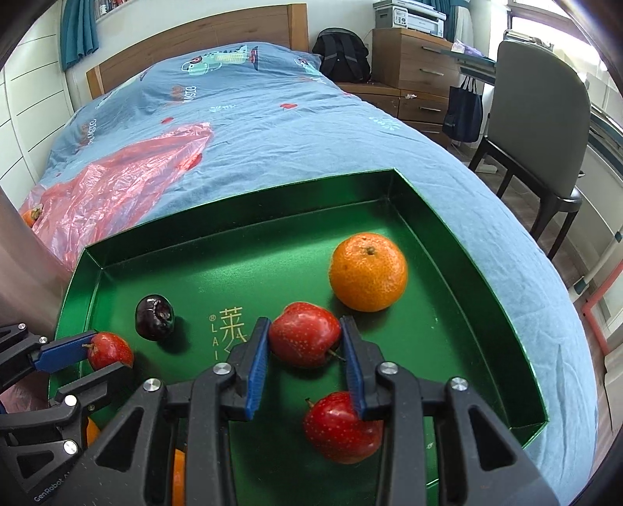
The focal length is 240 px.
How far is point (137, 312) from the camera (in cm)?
12.2
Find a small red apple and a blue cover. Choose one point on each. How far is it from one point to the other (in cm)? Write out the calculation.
Small red apple: at (303, 334), depth ≈ 10.1 cm
Blue cover: at (284, 125), depth ≈ 35.9 cm
Difference in the image plane ≈ 26.4 cm
Depth difference = 35.9 − 10.1 = 25.8 cm
Straight-line distance = √(difference in the image plane² + depth difference²) = √(26.4² + 25.8²) = 36.9 cm
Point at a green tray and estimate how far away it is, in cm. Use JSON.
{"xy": [230, 262], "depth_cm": 17.1}
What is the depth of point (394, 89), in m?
1.068
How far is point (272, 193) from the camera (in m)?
0.177
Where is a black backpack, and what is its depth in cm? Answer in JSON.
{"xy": [347, 60], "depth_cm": 103.1}
